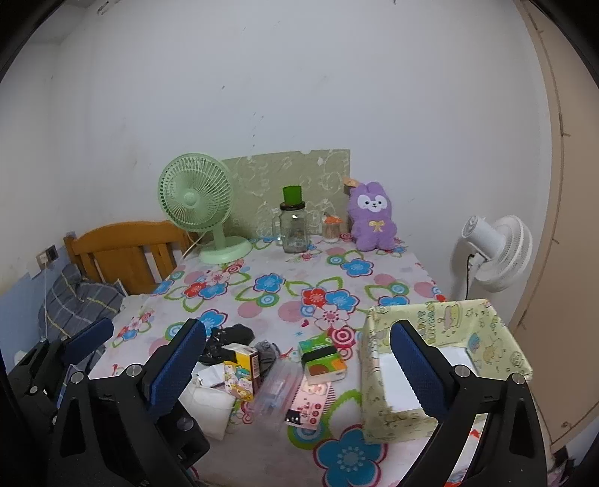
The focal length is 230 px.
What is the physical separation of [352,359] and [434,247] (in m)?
0.66

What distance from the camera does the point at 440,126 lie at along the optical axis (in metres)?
0.58

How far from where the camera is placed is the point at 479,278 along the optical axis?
617 mm

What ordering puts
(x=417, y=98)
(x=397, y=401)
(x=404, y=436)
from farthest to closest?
(x=417, y=98) > (x=397, y=401) > (x=404, y=436)

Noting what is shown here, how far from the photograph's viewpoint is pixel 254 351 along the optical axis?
0.26 meters

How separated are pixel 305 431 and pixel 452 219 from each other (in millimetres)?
838

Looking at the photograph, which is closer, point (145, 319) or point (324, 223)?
point (145, 319)

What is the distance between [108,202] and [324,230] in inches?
36.99

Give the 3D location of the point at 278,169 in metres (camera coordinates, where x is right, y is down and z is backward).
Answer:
(-0.061, -0.277, -0.694)

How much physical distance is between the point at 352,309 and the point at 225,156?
602 millimetres

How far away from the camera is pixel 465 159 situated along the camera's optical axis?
0.61 meters

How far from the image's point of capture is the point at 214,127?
630mm

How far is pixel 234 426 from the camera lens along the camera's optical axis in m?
0.23

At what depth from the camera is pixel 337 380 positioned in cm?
28.6

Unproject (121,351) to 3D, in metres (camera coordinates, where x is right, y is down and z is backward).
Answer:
(-0.353, 0.188, -0.332)

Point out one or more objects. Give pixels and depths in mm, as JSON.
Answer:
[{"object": "green-orange tissue pack", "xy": [324, 356], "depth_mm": 298}, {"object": "yellow patterned box", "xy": [430, 326], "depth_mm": 272}]

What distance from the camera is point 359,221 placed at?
63.4 centimetres

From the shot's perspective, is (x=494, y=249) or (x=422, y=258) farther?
(x=422, y=258)
